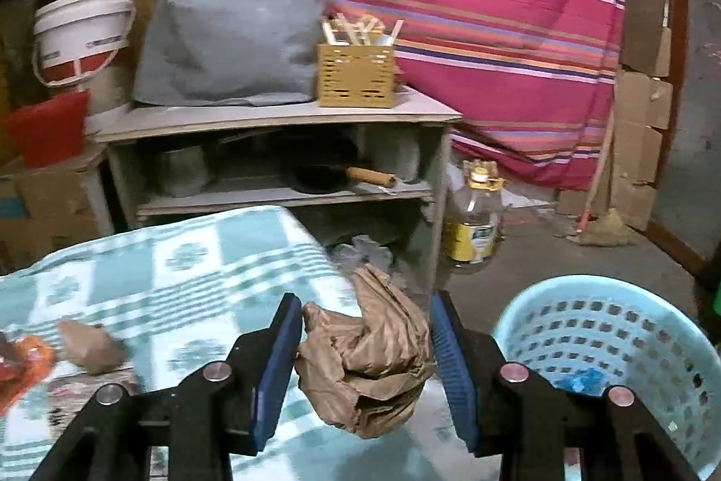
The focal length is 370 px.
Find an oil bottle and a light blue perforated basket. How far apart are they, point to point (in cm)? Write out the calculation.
Oil bottle: at (472, 217), depth ~ 111.6 cm
Light blue perforated basket: at (590, 334), depth ~ 34.5 cm
Gap in the image plane ~ 14.4 cm
Depth gap = 111.6 - 34.5 = 77.1 cm
Distance = sqrt(gap in the image plane**2 + depth gap**2) = sqrt(14.4**2 + 77.1**2) = 78.4 cm
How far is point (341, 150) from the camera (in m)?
0.88
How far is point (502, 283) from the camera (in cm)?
113.2
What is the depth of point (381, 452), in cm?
20.1
